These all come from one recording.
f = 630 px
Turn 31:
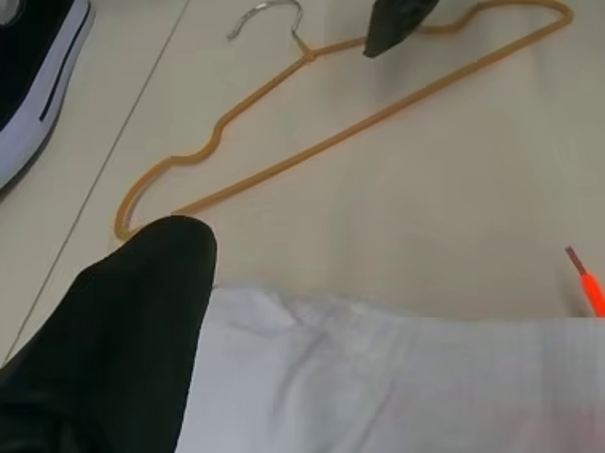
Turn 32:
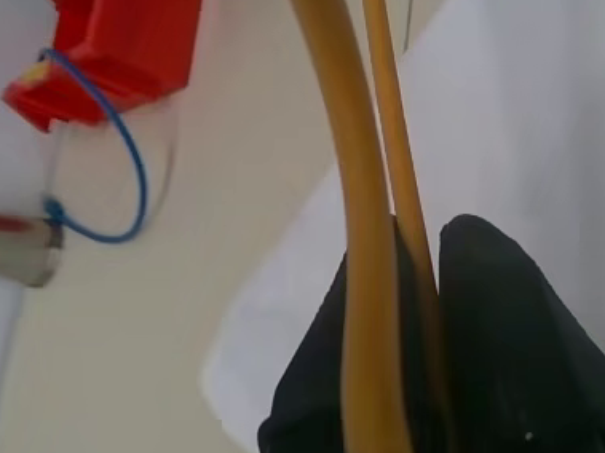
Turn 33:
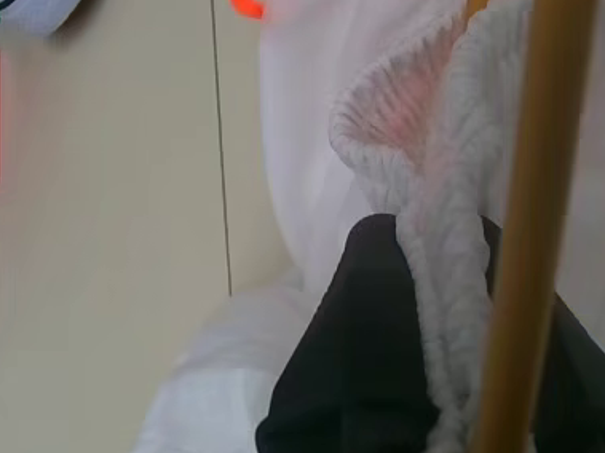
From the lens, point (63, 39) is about 39.0cm away.
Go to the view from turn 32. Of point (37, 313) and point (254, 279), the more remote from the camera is point (37, 313).
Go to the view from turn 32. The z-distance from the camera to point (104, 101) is 45.5cm.
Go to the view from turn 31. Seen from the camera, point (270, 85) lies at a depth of 39.0cm.
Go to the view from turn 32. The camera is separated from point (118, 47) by 42.5cm.
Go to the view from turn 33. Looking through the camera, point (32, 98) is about 40.4cm away.
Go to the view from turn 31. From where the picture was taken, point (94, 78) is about 49.0cm away.
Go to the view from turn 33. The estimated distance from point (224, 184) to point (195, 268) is 3.8cm.
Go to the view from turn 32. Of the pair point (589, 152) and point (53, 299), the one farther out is point (53, 299).
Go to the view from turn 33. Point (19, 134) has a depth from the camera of 40.7cm.
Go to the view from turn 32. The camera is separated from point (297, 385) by 6.8cm.
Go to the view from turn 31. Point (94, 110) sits 46.0cm from the camera.
